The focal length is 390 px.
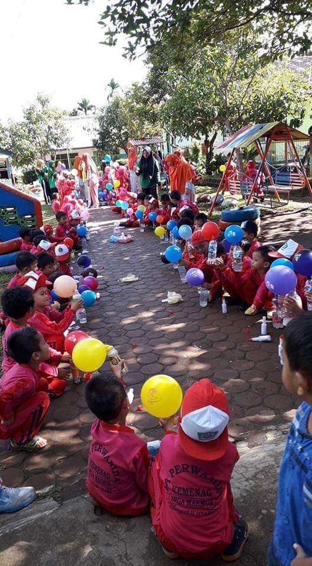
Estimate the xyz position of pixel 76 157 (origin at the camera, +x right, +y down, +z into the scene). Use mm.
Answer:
(-3348, -5289, 16312)

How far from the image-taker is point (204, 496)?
1742 millimetres

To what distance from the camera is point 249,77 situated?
476 inches

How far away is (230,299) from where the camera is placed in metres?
5.16

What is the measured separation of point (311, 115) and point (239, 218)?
10.4 m

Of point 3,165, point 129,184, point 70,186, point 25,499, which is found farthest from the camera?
point 3,165

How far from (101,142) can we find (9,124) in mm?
7293

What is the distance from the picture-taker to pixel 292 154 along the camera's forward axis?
11.3 meters

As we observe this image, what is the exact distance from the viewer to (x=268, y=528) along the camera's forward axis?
199 centimetres

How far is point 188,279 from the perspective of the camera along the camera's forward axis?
16.6 feet

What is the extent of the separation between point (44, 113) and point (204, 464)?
111 feet

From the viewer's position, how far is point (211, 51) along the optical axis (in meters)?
10.8

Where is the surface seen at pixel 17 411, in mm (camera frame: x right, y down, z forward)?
(-1047, 975, 2926)

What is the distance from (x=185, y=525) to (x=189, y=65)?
38.3 ft

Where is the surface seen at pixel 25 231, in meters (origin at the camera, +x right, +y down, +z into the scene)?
(-2.46, -0.97, 7.29)

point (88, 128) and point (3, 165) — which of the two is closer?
point (3, 165)

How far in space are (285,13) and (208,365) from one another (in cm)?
626

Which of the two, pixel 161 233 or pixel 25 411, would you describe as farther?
pixel 161 233

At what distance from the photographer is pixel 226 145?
396 inches

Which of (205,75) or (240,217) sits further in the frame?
(205,75)

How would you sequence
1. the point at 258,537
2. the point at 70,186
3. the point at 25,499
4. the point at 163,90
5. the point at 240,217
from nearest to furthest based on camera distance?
the point at 258,537 < the point at 25,499 < the point at 240,217 < the point at 70,186 < the point at 163,90

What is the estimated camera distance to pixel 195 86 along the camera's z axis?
12625 millimetres

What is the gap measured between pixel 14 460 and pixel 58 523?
0.90 m
